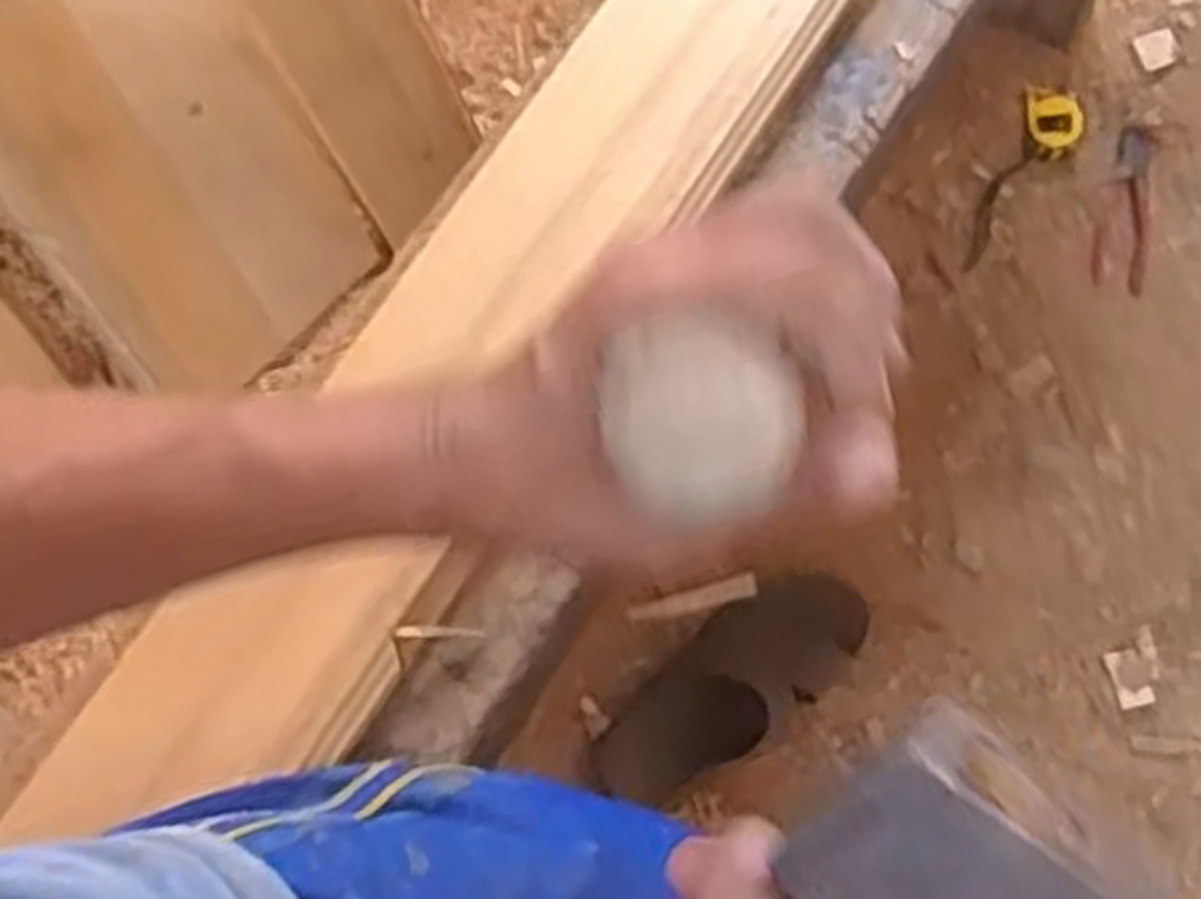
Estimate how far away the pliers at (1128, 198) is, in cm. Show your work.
Opposite edges: (1145, 121), (1128, 294)
Real size across the view ≈ 17.3 cm
Apparent size = √((1145 − 1128)² + (294 − 121)²) = 174 px
Focal length ≈ 1420 px
Depth = focal length × real size ÷ apparent size = 1420 × 17.3 ÷ 174 = 141.2 cm
